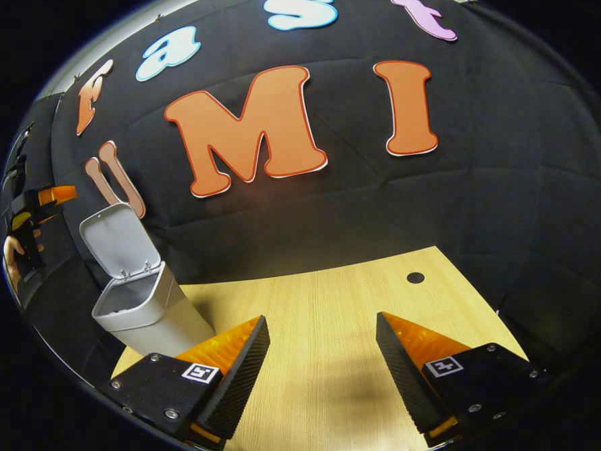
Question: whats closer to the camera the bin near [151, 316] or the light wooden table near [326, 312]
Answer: the bin

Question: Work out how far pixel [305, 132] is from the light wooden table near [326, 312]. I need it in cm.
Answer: 51.2 centimeters

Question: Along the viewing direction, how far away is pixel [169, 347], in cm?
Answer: 32.6 centimeters

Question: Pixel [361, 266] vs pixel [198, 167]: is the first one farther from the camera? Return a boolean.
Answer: true

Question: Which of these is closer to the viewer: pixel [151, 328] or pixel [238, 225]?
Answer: pixel [151, 328]

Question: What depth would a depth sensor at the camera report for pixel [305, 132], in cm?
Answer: 45.3 centimeters

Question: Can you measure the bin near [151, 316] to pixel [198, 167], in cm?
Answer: 40.5 centimeters

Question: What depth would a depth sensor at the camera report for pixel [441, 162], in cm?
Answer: 48.4 centimeters

